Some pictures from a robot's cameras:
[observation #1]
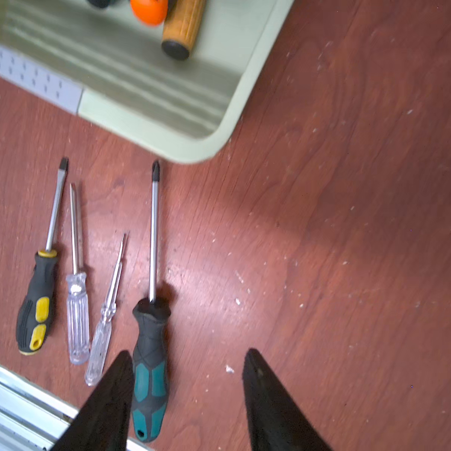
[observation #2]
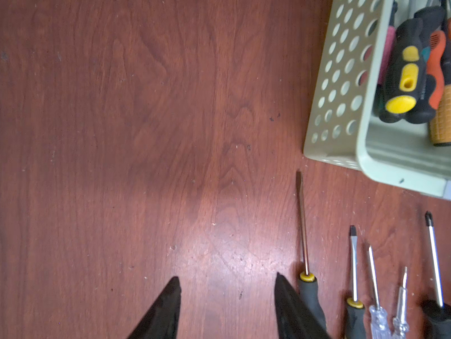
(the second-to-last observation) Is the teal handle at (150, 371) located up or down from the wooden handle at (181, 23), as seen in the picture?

down

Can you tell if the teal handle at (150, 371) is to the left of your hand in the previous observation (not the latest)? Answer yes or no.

yes

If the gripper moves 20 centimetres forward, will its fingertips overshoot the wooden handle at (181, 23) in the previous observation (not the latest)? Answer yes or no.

yes

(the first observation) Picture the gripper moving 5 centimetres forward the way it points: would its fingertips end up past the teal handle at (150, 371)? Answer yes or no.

no

